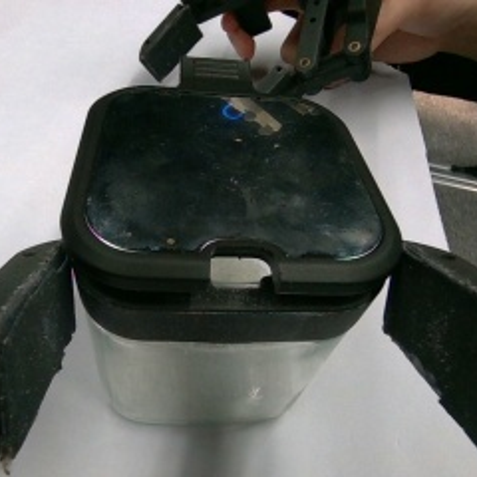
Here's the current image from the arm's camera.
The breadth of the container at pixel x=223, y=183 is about 5.9 cm.
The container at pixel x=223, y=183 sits 8.6 cm from the camera.
